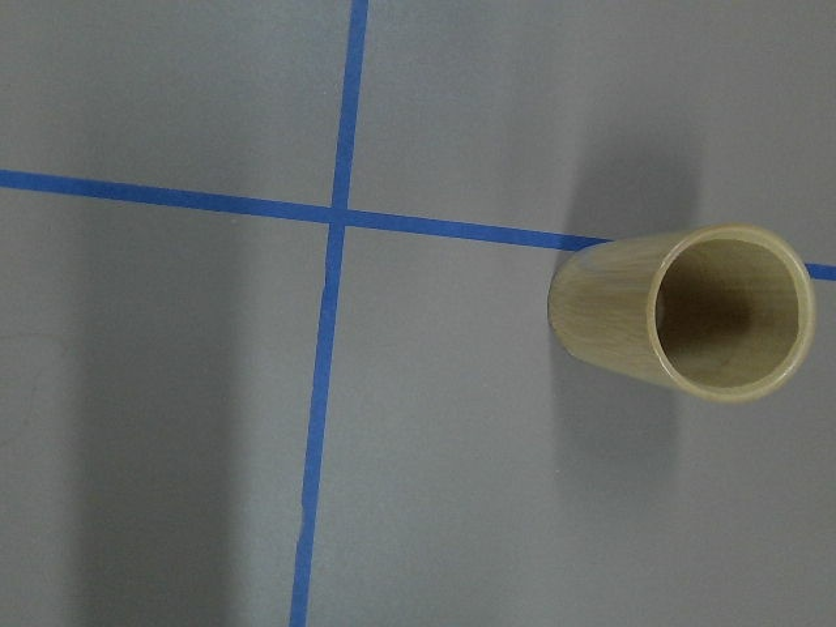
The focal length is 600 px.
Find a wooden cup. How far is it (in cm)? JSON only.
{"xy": [703, 312], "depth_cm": 36.0}
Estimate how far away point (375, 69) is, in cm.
37.5
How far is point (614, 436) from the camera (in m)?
0.40
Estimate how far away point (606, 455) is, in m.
0.40
